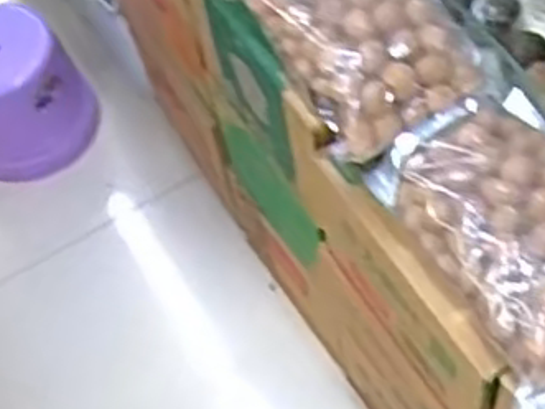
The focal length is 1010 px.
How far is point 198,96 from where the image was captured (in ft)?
4.712

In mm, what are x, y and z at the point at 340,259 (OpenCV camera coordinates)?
(80, 65, 1190)

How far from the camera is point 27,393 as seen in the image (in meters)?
1.781

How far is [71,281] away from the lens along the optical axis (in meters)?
1.798

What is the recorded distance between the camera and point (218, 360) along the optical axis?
1.954 m

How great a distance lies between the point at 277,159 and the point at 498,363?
42.7 centimetres

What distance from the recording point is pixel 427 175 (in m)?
0.986

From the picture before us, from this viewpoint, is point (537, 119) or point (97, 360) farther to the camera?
point (97, 360)

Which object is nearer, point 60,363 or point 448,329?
point 448,329

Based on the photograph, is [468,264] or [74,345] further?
[74,345]

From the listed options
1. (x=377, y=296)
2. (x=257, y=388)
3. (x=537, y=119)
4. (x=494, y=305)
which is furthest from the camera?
(x=257, y=388)

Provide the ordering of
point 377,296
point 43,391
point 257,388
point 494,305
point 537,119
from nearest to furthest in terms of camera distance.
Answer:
point 494,305, point 537,119, point 377,296, point 43,391, point 257,388

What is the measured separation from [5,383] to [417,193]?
3.357 ft

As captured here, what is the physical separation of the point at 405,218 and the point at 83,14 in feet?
3.144

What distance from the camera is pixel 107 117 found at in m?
1.786

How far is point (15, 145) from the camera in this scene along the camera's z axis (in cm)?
170.5

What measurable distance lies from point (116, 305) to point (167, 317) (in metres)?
0.101

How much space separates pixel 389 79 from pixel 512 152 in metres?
0.148

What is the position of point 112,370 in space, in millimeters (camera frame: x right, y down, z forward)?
(-290, 304, 1871)

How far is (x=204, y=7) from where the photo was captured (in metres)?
1.205

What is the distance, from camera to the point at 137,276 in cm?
186.3

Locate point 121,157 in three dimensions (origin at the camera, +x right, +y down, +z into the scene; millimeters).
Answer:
(-260, -80, 1797)

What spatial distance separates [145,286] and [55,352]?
197 mm
